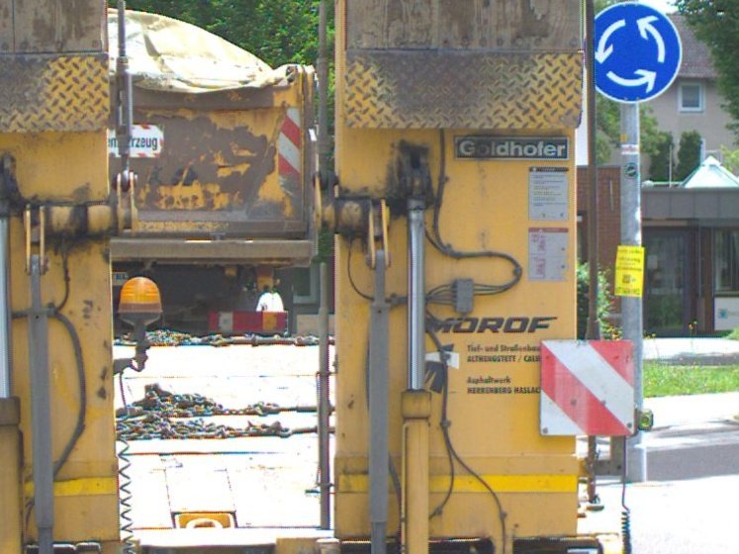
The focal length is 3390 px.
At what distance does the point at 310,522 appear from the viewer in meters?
10.5

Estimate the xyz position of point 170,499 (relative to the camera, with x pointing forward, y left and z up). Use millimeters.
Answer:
(10733, 631, -700)

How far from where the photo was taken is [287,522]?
415 inches

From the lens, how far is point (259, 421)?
1403 cm

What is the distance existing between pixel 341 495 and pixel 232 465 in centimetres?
82

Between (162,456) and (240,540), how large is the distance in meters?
1.72

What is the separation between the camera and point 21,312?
9.70 meters

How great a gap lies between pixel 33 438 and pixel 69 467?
0.44 ft

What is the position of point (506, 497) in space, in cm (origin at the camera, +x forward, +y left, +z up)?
(1004, -40, -65)

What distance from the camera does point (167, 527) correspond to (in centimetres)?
1027

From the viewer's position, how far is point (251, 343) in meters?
18.3

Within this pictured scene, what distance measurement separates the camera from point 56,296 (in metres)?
9.80

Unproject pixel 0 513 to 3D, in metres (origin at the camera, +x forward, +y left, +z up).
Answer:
(9.92, 1.08, -0.69)

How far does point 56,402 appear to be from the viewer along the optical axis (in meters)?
9.85

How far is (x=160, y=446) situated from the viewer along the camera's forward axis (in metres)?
12.3
